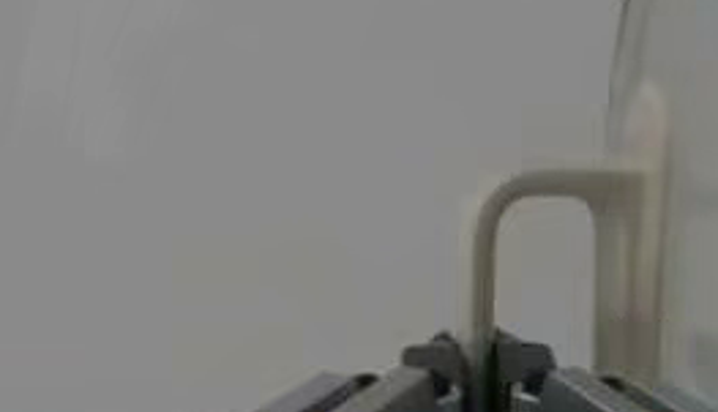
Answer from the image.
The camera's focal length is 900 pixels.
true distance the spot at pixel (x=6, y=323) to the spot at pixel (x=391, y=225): 268 millimetres
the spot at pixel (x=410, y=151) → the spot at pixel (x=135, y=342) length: 221 millimetres
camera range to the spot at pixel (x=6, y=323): 628 millimetres
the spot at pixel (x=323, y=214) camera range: 583 millimetres
